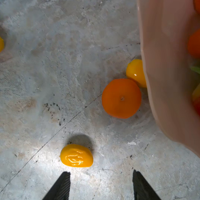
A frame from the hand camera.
To line the gripper up with the tangerine near column 121, row 98, it should move 2.4 centimeters to the right and 3.6 centimeters up.
The kumquat near column 76, row 155 is located 5.3 centimeters from the end effector's fingertips.
The camera sees the tangerine near column 121, row 98 at a depth of 13.0 centimeters.
